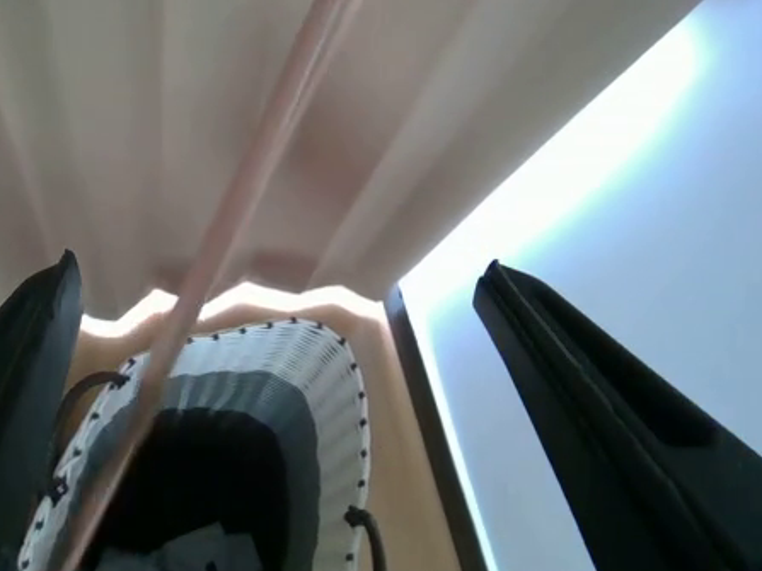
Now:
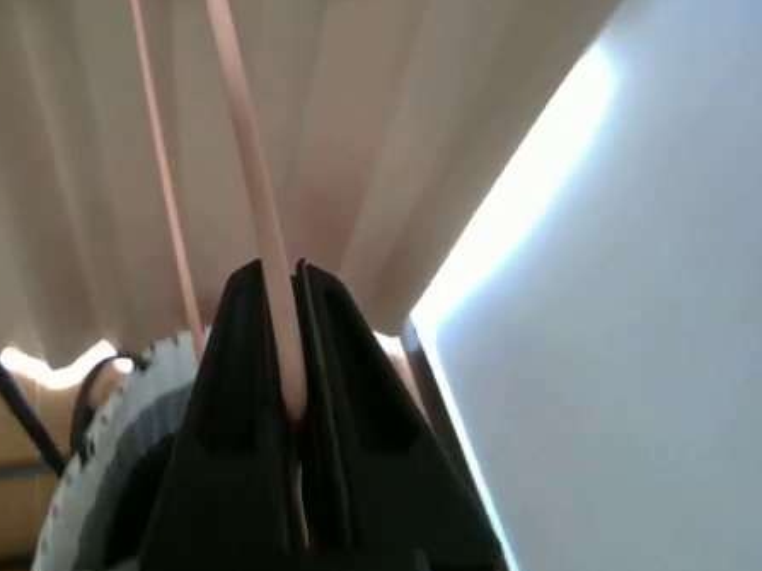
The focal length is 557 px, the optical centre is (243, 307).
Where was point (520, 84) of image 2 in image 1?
[575, 57]
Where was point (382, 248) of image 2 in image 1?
[379, 215]
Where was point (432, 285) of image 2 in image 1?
[427, 256]
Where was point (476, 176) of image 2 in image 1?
[499, 153]
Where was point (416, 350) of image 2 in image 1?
[400, 315]
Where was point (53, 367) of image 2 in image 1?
hidden
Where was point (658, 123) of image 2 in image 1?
[744, 134]
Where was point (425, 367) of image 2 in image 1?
[409, 338]
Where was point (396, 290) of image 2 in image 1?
[387, 258]
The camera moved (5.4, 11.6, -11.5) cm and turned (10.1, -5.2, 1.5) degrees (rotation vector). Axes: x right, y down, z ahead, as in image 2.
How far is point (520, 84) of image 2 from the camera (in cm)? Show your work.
Match in image 1: (575, 57)
Lens distortion: small
Without the rotation = (575, 57) rotated by (-10.1, 5.2, -1.5) degrees = (618, 148)
Parallax in x = 618 - 520 = 98 px
Pixels from centre = 618 - 243 = 375 px
Depth = (focal length * move right - pixels from centre * move ahead) / parallax = (557 * 5.4 - 375 * (-11.5)) / 98 = (3007.8 - (-4312.5)) / 98 = 7320.3 / 98 = 74.7 cm
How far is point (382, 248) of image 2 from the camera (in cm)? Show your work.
Match in image 1: (379, 215)
Lens distortion: small
Without the rotation = (379, 215) rotated by (-10.1, 5.2, -1.5) degrees = (430, 309)
Parallax in y = 309 - 248 = 61 px
Pixels from centre = 309 - 307 = 2 px
Depth = (focal length * move down - pixels from centre * move ahead) / parallax = (557 * 11.6 - 2 * (-11.5)) / 61 = (6461.2 - (-23)) / 61 = 6484.2 / 61 = 106.3 cm
